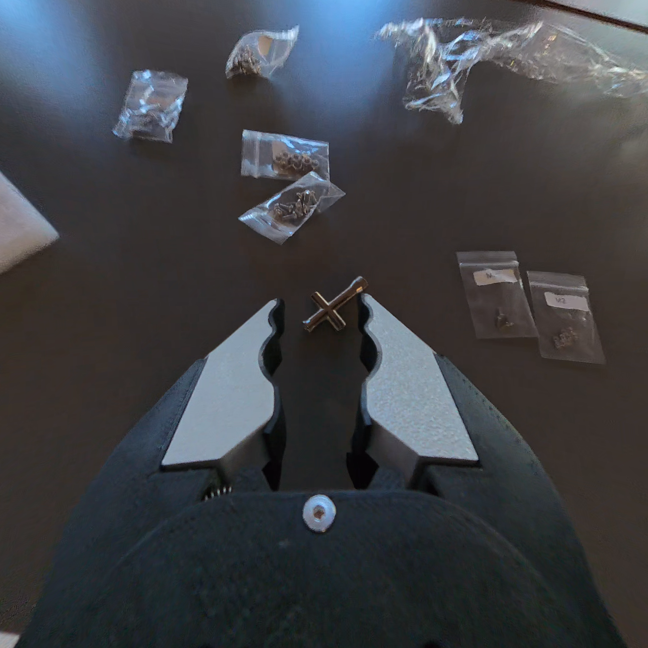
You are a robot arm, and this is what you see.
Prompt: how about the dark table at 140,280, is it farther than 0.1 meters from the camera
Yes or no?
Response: yes

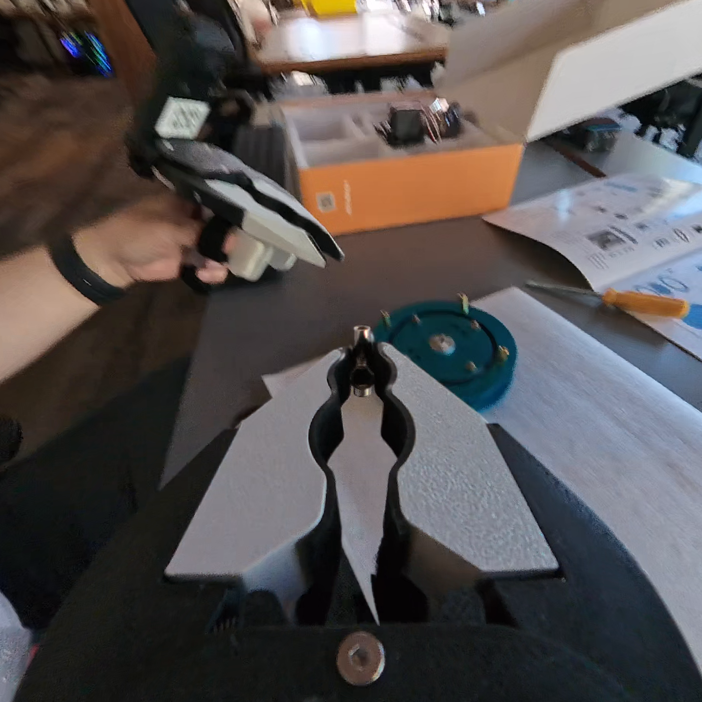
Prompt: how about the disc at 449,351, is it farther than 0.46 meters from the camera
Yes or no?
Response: no

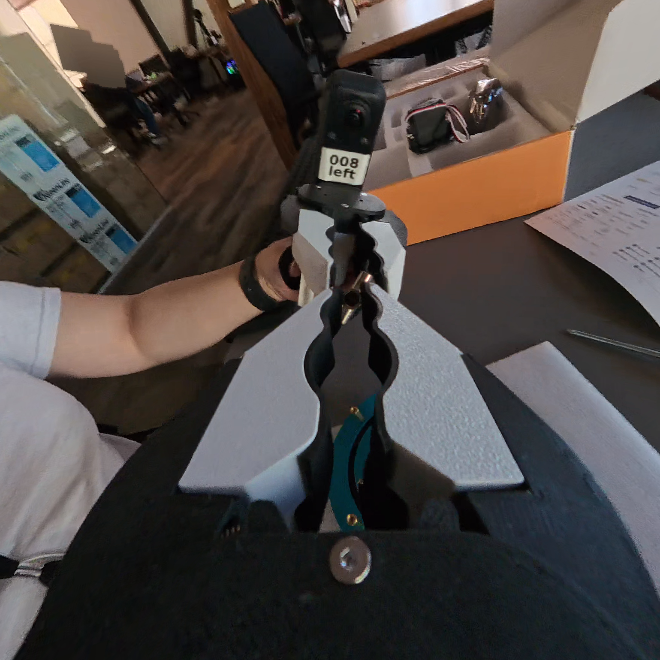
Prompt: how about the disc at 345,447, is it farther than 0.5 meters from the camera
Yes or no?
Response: no

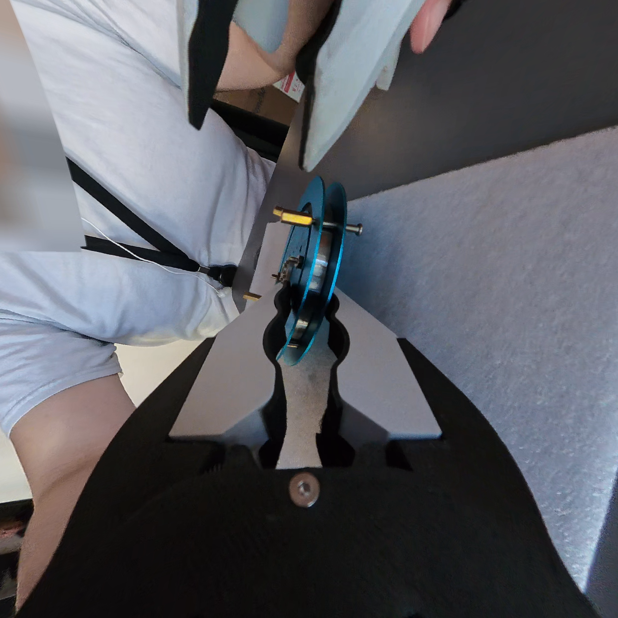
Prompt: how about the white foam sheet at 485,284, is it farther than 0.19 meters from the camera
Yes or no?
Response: no

